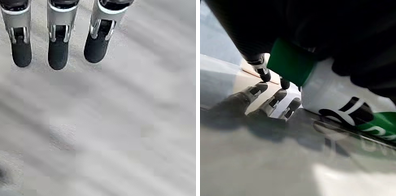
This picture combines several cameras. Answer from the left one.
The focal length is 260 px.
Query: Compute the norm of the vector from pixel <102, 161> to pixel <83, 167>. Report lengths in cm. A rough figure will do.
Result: 5
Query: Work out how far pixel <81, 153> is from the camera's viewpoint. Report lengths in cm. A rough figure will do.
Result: 64
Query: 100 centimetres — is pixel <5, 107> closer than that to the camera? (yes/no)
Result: yes
